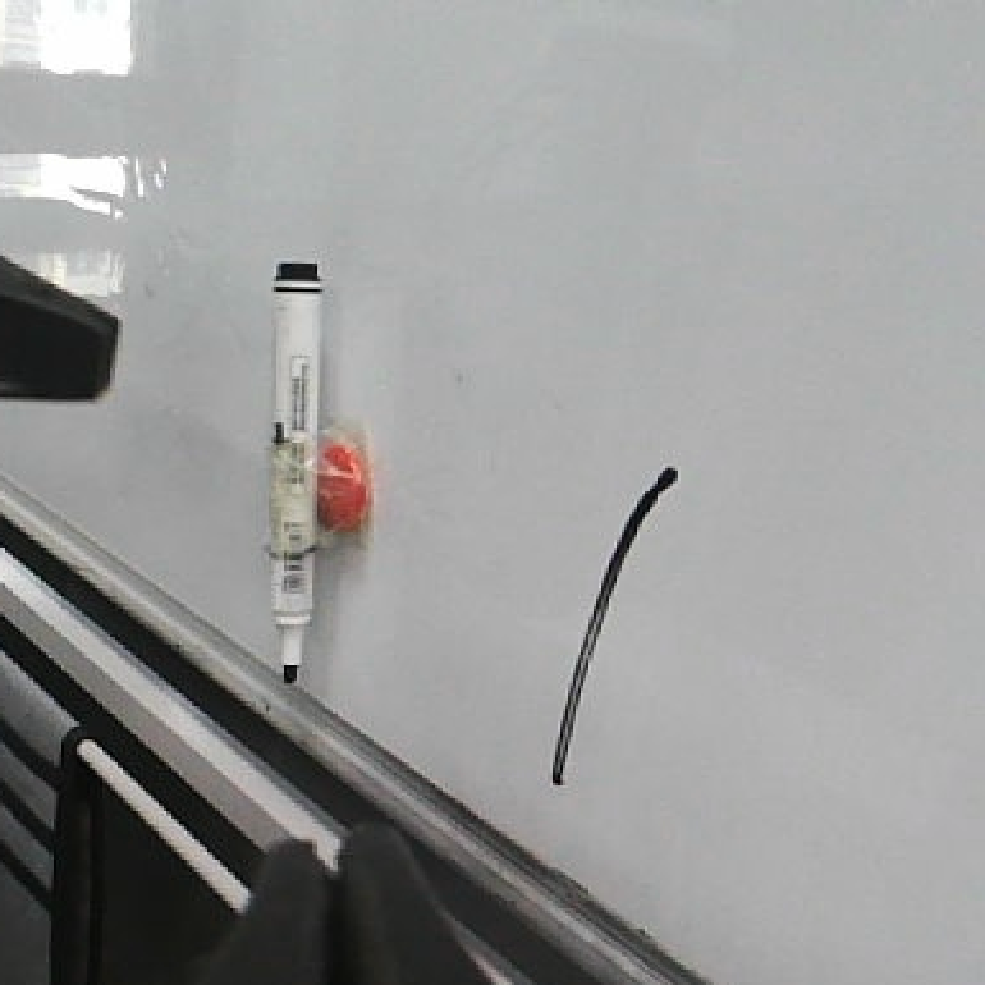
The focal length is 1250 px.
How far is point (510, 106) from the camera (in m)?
0.33
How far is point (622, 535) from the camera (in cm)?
32.3
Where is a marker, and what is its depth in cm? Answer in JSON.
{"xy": [295, 280], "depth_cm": 39.0}
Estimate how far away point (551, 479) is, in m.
0.34
